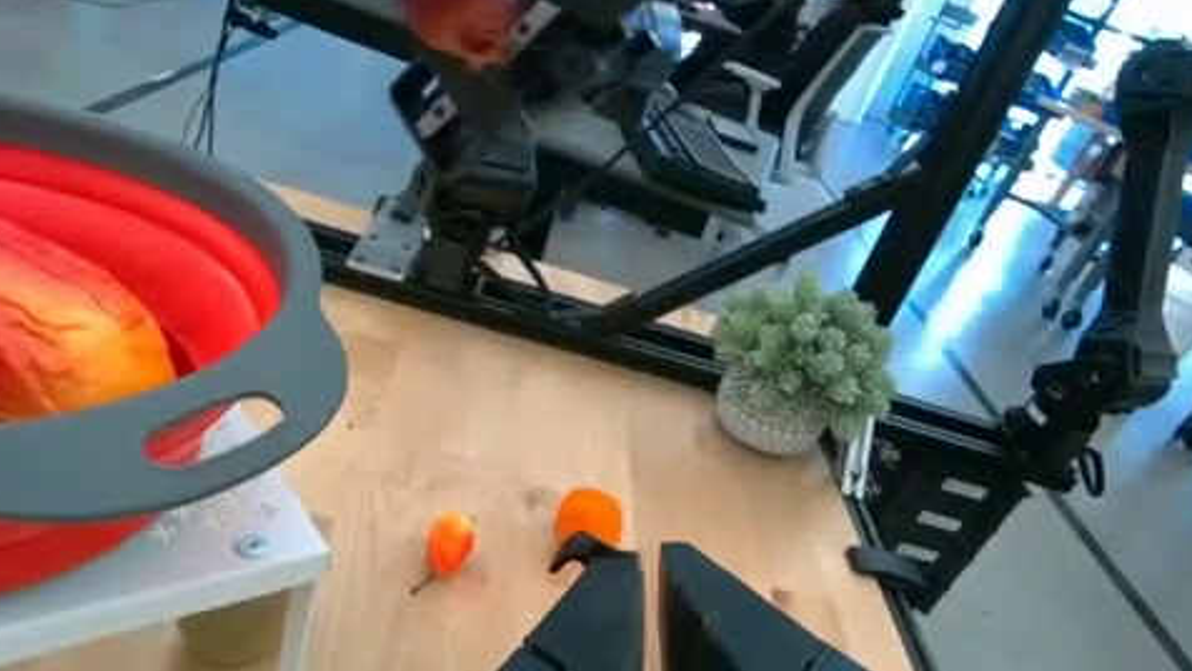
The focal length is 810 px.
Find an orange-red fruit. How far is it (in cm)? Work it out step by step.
Pixel: (464, 31)
Opposite edges: (406, 18), (517, 18)
Apparent size = 517 - 406 = 111 px
True size ~ 4.6 cm
Distance from the camera = focal length * true size / apparent size = 810 * 4.6 / 111 = 33.6 cm
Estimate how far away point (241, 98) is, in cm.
349.2
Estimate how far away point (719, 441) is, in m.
0.68
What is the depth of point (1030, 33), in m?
0.57
